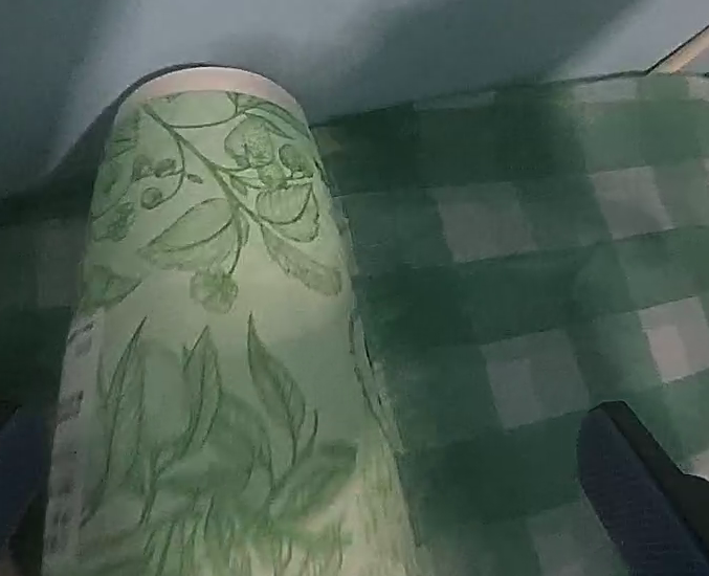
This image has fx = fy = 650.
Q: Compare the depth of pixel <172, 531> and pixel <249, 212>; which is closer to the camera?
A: pixel <172, 531>
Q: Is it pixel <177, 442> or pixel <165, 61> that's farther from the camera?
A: pixel <165, 61>
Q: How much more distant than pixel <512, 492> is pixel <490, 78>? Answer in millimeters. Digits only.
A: 40
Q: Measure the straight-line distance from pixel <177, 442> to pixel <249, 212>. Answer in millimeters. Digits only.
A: 52
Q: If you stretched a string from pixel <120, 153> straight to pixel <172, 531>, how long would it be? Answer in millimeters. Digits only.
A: 94
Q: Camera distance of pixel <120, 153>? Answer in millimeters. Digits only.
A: 149
